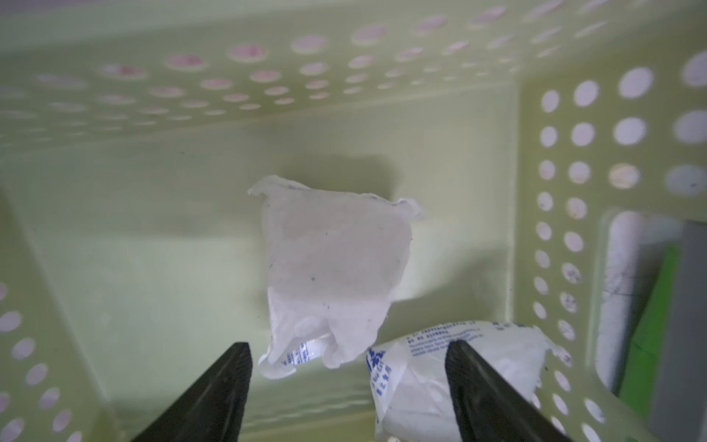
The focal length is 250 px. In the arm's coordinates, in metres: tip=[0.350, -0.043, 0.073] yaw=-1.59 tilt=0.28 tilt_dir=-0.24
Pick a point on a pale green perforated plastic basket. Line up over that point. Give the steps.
Pale green perforated plastic basket: at (526, 114)
Spot straight below the gripper: (346, 319)
Offset right in the image ≈ 0.097 m
Offset up in the image ≈ 0.091 m
Image right, in the arm's axes = (cos(yaw), sin(yaw)) = (cos(-1.59), sin(-1.59)) = (-0.019, -1.000)
Image up, in the arm's axes = (-sin(yaw), cos(yaw)) = (1.000, -0.019)
Move = offset right * image right + offset up * image up = 0.097 * (-0.019, -1.000) + 0.091 * (1.000, -0.019) = (0.089, -0.099) m
Target = tip + move = (0.350, -0.043) + (0.089, -0.099) = (0.439, -0.142) m
Distance to move = sqrt(0.089^2 + (-0.099)^2) = 0.133 m
Already lined up (within 0.02 m)? 0.133 >= 0.02, so no
